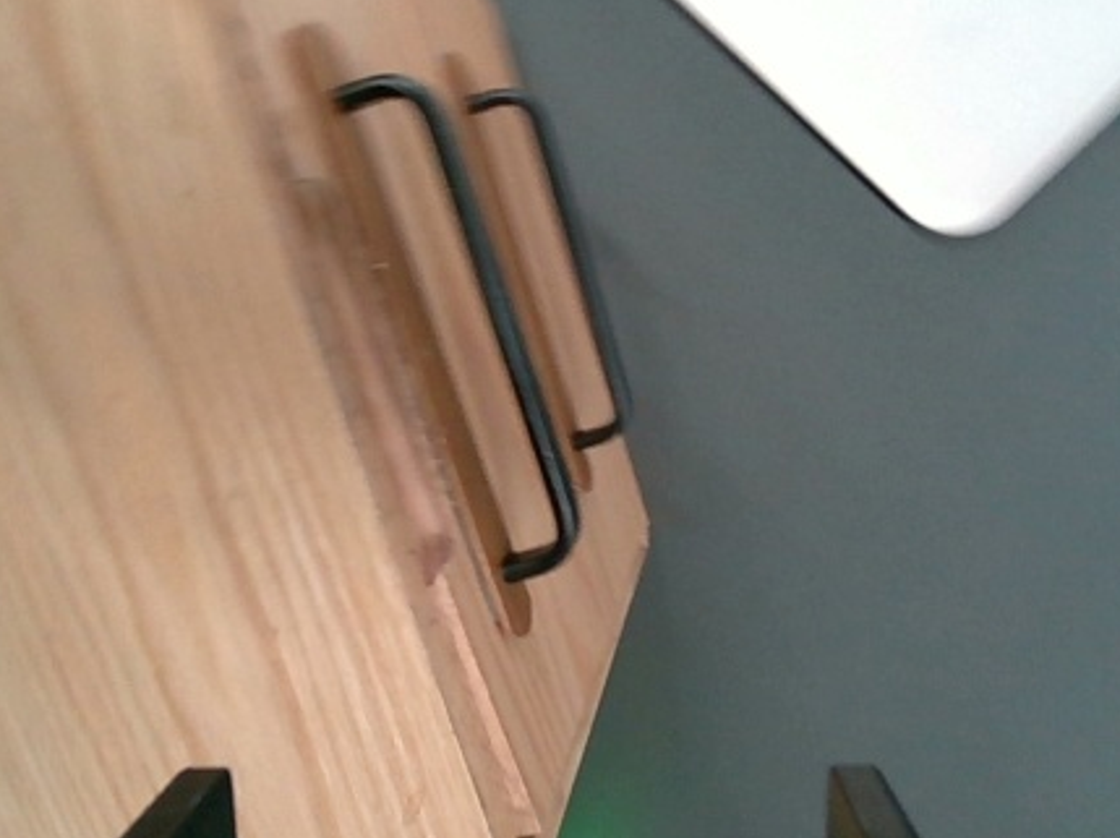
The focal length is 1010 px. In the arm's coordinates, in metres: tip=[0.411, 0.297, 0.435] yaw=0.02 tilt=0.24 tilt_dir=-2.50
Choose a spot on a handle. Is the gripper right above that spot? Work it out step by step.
Handle: at (377, 87)
Going straight down, the gripper lands at: (723, 324)
Offset right in the image ≈ -0.090 m
Offset up in the image ≈ 0.117 m
Image right, in the arm's axes = (cos(yaw), sin(yaw)) = (cos(0.02), sin(0.02)) = (1.000, 0.020)
Image up, in the arm's axes = (-sin(yaw), cos(yaw)) = (-0.020, 1.000)
Move = offset right × image right + offset up × image up = -0.090 × (1.000, 0.020) + 0.117 × (-0.020, 1.000) = (-0.092, 0.115) m
Goal = tip + move = (0.411, 0.297) + (-0.092, 0.115) = (0.319, 0.412) m
Length of the move = √((-0.092)² + 0.115²) = 0.147 m
Lined up (within 0.02 m)? 0.147 ≥ 0.02, so no
